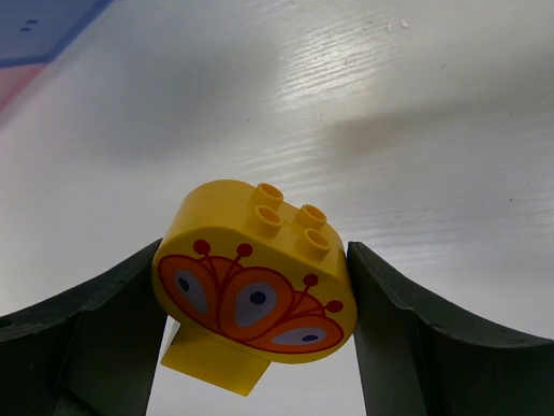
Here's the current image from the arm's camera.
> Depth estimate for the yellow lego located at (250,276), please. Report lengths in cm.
11.4 cm
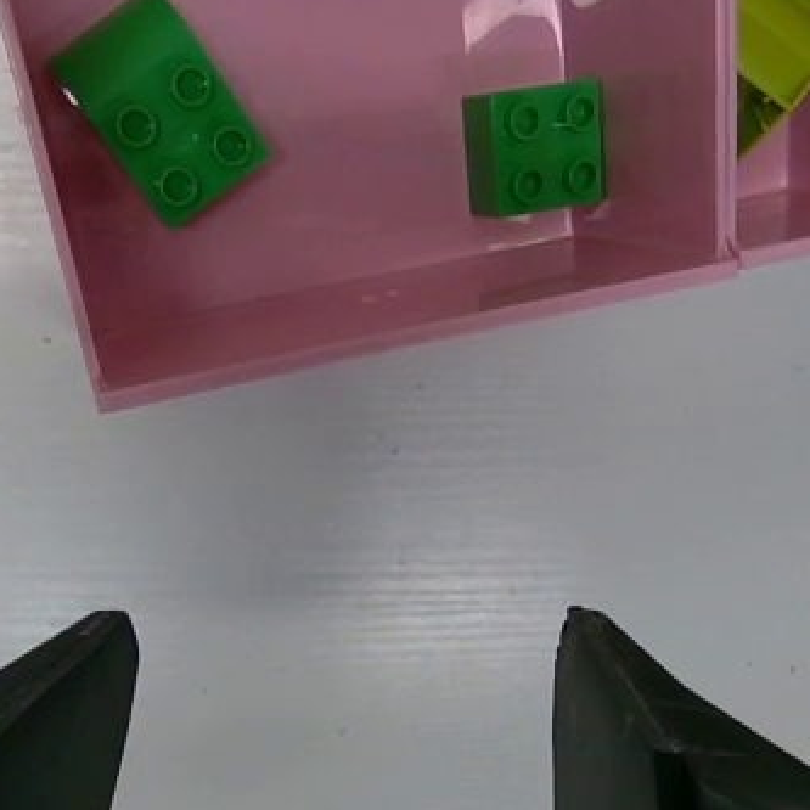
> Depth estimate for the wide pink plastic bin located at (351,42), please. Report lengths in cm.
24.9 cm
